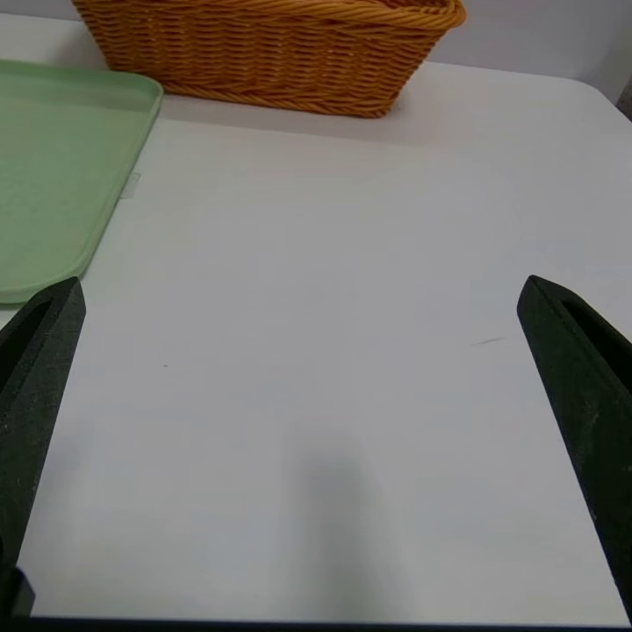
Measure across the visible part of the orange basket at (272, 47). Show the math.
Actual span ≈ 24.0 cm
Edge pixels: (104, 59), (425, 59)
Apparent span = 425 − 104 = 321 px
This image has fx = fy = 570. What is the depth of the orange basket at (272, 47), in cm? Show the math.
Depth = focal length × actual span ÷ apparent span = 570 × 24.0 ÷ 321 = 42.6 cm
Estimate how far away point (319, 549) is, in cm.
19.0
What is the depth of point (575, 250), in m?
0.338
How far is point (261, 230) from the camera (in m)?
0.325
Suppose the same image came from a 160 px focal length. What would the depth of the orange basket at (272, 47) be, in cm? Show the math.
Depth = focal length × actual span ÷ apparent span = 160 × 24.0 ÷ 321 = 12.0 cm
